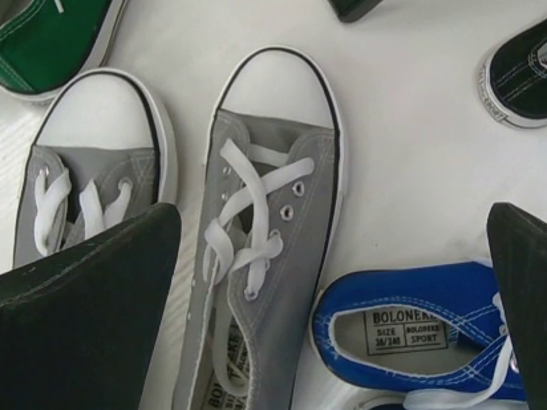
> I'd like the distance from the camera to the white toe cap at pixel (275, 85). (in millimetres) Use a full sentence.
The white toe cap at pixel (275, 85) lies at roughly 319 millimetres from the camera.
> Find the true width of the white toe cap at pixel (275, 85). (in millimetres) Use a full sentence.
Edge to edge, the white toe cap at pixel (275, 85) spans 56 millimetres.
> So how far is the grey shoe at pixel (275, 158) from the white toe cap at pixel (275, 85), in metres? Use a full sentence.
A string stretched from the grey shoe at pixel (275, 158) to the white toe cap at pixel (275, 85) would measure 0.049 metres.
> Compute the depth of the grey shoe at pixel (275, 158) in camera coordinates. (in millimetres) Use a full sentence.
The grey shoe at pixel (275, 158) appears at a camera distance of 298 millimetres.
